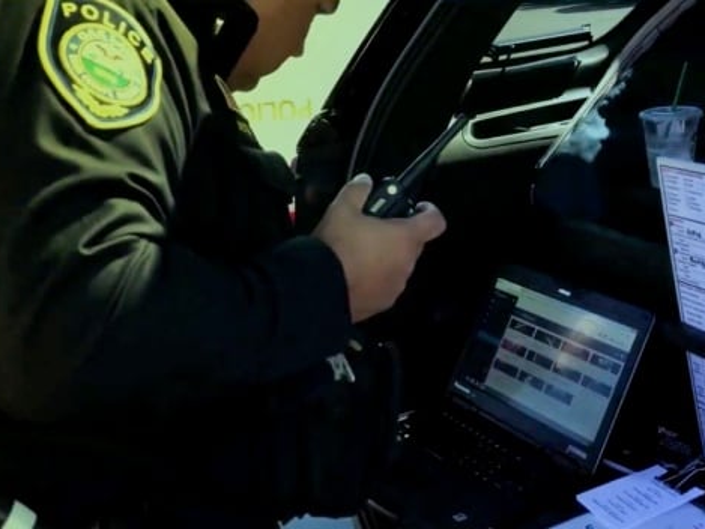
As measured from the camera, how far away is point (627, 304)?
1.06m

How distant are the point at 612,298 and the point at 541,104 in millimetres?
459

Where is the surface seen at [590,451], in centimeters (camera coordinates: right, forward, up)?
(25, 104, -20)

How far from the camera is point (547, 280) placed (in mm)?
1172

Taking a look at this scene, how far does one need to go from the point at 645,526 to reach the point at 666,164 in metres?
0.34

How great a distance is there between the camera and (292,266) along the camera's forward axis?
2.40 feet

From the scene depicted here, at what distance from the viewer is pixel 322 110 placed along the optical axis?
4.26ft

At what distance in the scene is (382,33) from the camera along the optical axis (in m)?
1.25

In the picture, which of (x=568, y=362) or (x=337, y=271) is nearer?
(x=337, y=271)

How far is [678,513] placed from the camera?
94cm

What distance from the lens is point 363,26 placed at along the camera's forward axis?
2.12m

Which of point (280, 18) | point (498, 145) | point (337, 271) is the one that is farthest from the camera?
point (498, 145)

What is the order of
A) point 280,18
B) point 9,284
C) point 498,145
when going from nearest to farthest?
point 9,284 → point 280,18 → point 498,145

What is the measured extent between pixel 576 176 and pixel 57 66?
80cm

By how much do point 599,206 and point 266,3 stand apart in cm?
57

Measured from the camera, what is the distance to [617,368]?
104 cm

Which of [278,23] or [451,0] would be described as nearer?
[278,23]

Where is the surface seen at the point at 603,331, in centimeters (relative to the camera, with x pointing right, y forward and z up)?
(27, 107, -7)

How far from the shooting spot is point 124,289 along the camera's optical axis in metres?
0.64

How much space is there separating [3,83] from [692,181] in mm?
578

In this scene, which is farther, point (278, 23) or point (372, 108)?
point (372, 108)

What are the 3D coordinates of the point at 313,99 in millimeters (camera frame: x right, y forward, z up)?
(-108, 2772, 457)

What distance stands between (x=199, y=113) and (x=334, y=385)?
0.88 feet
